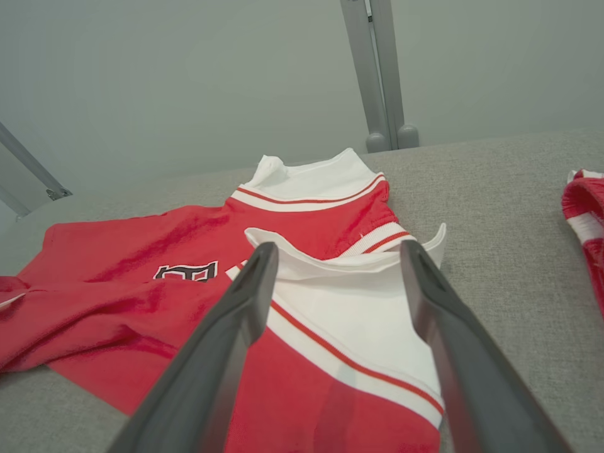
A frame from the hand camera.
The distance between the camera and the spot at [423, 195] comes out to 24 centimeters.
Of the spot at [387, 188] and the spot at [565, 342], the more remote from the camera is the spot at [387, 188].
The actual distance between the spot at [594, 348] and the spot at [423, 195] is close to 14 centimeters.
Along the camera's viewing axis, the spot at [379, 104] is 56 centimeters out.
Measured point to point, the spot at [379, 104] and the spot at [565, 342] are 51 centimeters apart.
Between the spot at [237, 65] and the spot at [594, 348], the nearer to the camera turns out to be the spot at [594, 348].
Relative to the camera, the spot at [495, 112] sits at a depth of 51 centimeters.
